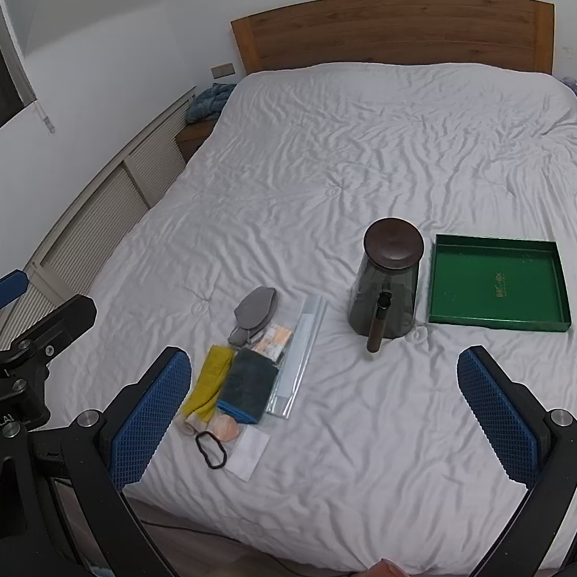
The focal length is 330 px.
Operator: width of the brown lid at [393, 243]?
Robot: 8.6 cm.
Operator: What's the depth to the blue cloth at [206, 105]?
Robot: 179.9 cm.
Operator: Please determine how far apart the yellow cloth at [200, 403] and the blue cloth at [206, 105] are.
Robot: 183.8 cm.
